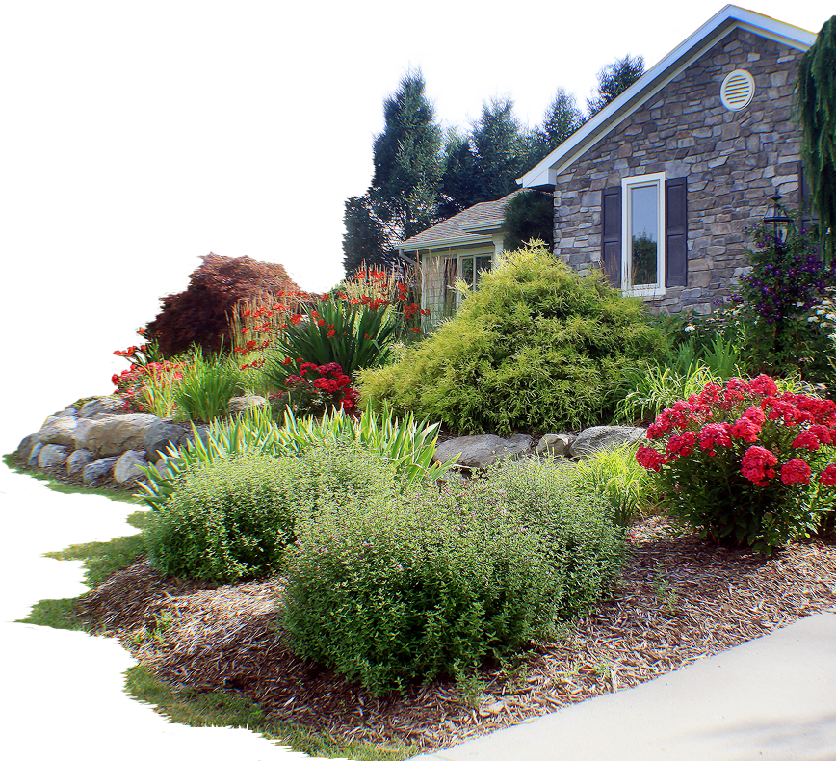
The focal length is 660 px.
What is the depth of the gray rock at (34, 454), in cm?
940.6
